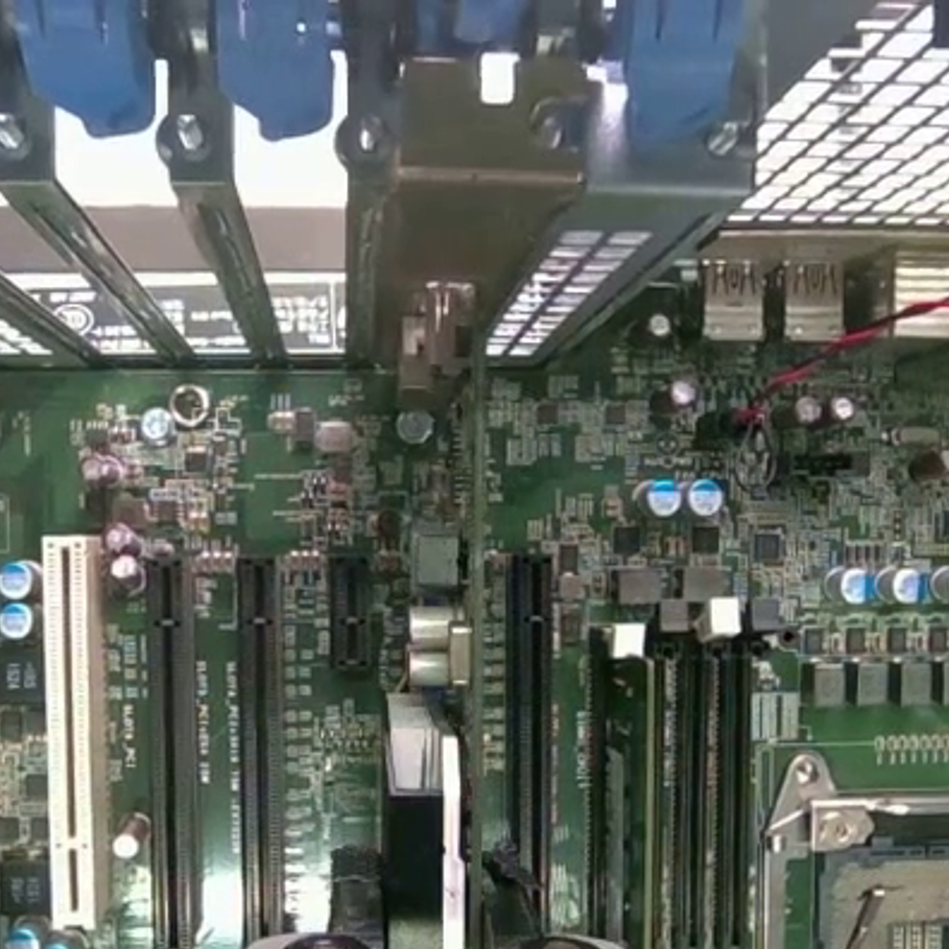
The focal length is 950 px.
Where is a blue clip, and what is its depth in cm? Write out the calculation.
Location: (75, 61)
Edge pixels: (27, 69), (154, 69)
Size in pixels = 154 - 27 = 127 px
Actual size ≈ 1.3 cm
Distance = focal length * actual size / size in pixels = 950 * 1.3 / 127 = 9.7 cm
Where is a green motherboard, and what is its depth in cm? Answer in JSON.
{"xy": [317, 478], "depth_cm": 21.7}
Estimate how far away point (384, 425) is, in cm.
21.7
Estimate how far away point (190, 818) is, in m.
0.217
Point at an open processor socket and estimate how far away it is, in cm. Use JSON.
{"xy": [916, 911], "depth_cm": 22.5}
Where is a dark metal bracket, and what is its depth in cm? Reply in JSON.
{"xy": [444, 219], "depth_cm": 12.0}
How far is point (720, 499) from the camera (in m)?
0.215
